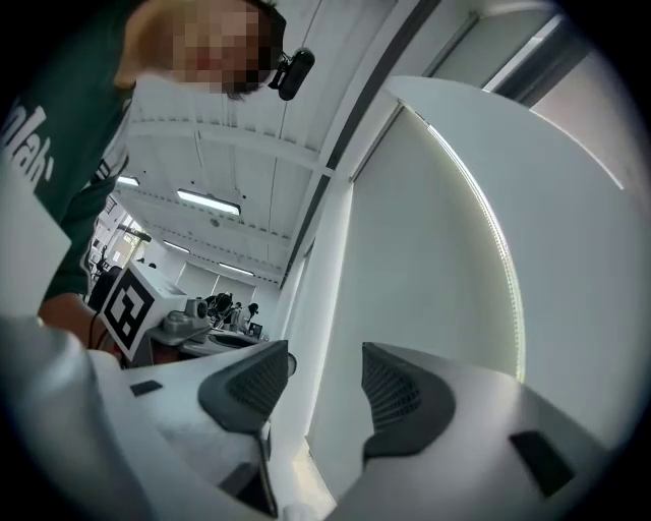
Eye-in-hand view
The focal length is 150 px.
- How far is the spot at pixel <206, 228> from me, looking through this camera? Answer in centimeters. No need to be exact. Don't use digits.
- Three hundred thirteen centimetres.
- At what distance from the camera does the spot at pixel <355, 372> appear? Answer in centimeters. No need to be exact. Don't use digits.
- Forty-six centimetres.
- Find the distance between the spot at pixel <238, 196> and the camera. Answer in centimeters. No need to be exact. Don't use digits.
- Two hundred eleven centimetres.
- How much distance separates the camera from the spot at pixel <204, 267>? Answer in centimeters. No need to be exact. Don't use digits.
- Four hundred ninety-six centimetres.
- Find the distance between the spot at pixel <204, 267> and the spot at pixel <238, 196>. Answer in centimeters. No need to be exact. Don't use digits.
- Four hundred forty-one centimetres.
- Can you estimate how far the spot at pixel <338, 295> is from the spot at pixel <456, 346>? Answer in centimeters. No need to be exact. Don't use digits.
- Sixty-five centimetres.
